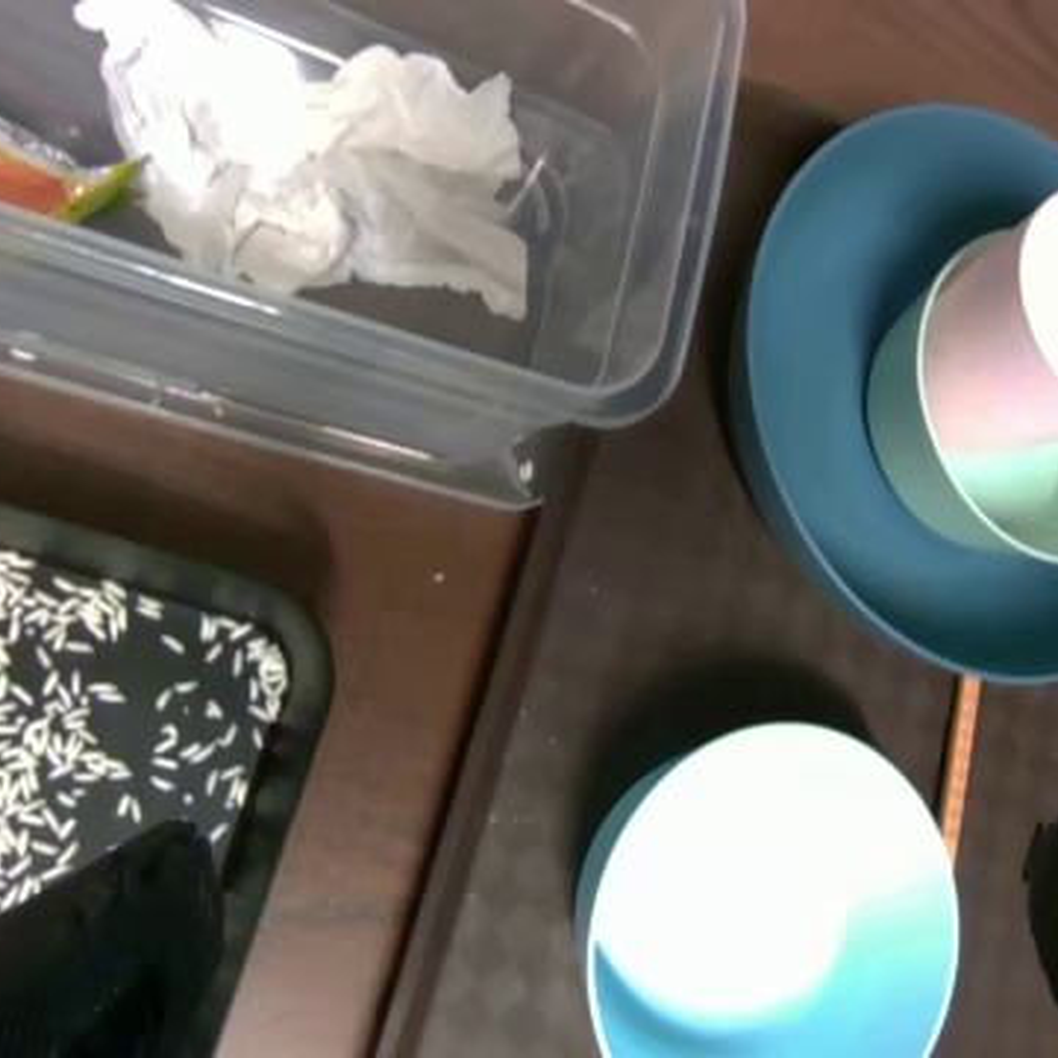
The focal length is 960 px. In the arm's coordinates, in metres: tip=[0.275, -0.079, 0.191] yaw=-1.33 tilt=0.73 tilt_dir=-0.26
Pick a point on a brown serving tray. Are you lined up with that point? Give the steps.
Brown serving tray: pixel (680, 642)
Going straight down, the gripper lands at: (343, 749)
Error right in the picture ≈ 0.107 m
Error up in the picture ≈ 0.034 m
Picture right, in the arm's axes = (cos(yaw), sin(yaw)) = (cos(-1.33), sin(-1.33)) = (0.238, -0.971)
Picture up, in the arm's axes = (-sin(yaw), cos(yaw)) = (0.971, 0.238)
Move = error right · picture right + error up · picture up = 0.107 · (0.238, -0.971) + 0.034 · (0.971, 0.238) = (0.058, -0.096) m
Goal = tip + move = (0.275, -0.079) + (0.058, -0.096) = (0.333, -0.175) m
Length of the move = √(0.058² + (-0.096)²) = 0.112 m
Lined up (within 0.02 m)? 0.112 ≥ 0.02, so no
